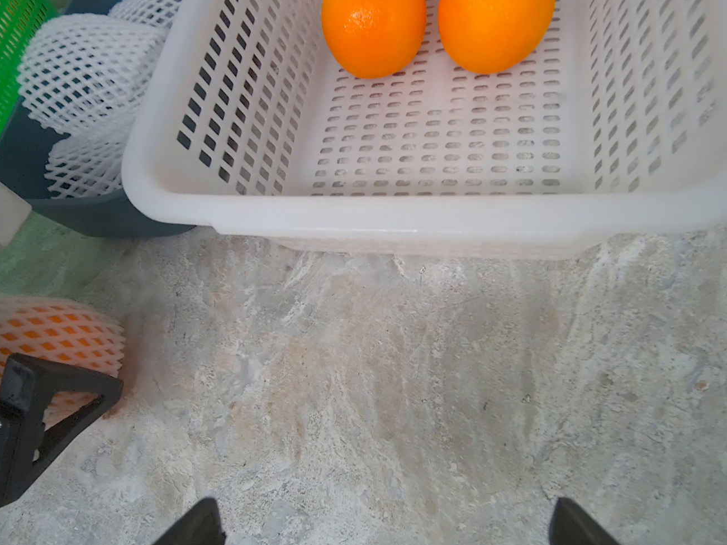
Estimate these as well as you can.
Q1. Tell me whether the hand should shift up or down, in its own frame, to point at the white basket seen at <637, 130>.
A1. Up

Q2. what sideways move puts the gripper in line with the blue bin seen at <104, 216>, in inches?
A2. Left 7.8 inches

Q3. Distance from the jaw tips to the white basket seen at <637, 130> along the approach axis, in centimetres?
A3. 14.1 centimetres

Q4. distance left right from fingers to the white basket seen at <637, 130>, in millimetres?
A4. Right 126 millimetres

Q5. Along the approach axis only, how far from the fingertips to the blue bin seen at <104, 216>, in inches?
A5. 7.8 inches

